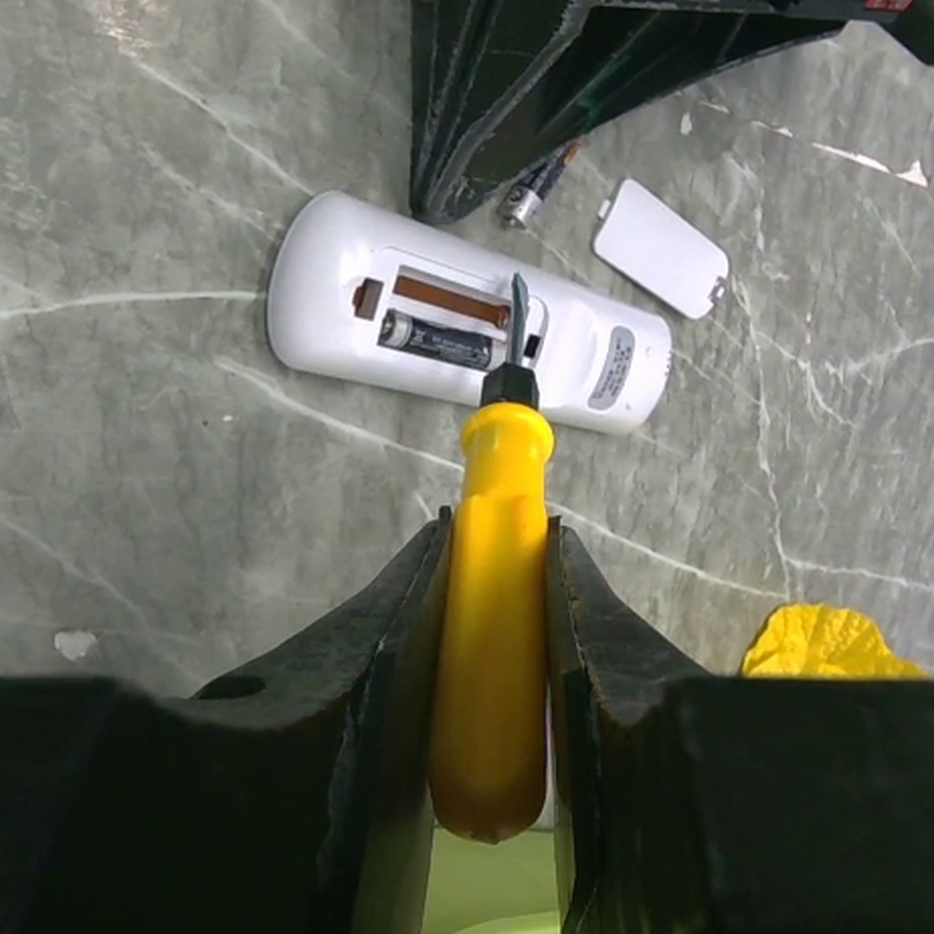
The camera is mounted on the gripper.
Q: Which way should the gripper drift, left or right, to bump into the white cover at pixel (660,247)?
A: Right
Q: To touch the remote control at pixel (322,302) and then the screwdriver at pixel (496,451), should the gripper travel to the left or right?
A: Right
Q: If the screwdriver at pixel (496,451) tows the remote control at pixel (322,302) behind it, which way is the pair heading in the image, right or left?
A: Right
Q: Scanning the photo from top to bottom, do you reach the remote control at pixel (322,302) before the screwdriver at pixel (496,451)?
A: Yes
